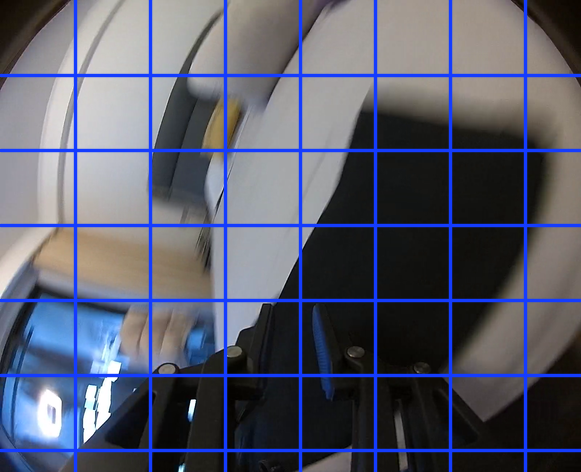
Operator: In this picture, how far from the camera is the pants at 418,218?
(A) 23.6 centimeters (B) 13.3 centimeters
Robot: (B) 13.3 centimeters
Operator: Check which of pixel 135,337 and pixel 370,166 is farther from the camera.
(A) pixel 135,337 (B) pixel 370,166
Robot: (A) pixel 135,337
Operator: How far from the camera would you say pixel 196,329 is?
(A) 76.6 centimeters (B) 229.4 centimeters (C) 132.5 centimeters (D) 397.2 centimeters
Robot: (C) 132.5 centimeters
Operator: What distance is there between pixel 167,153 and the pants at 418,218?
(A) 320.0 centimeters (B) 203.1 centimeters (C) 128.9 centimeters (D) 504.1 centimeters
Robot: (B) 203.1 centimeters
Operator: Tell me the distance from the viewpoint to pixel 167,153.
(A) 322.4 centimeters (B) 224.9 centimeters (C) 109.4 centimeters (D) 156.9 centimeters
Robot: (D) 156.9 centimeters
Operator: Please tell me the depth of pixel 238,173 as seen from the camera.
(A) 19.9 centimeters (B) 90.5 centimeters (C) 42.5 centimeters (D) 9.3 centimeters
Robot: (B) 90.5 centimeters
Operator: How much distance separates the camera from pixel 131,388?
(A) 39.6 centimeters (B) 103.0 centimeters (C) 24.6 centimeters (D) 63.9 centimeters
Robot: (B) 103.0 centimeters
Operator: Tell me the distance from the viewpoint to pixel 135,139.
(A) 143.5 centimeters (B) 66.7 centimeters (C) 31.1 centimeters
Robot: (A) 143.5 centimeters
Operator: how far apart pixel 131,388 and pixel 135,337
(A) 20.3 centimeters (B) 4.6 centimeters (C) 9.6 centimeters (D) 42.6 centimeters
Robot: (D) 42.6 centimeters
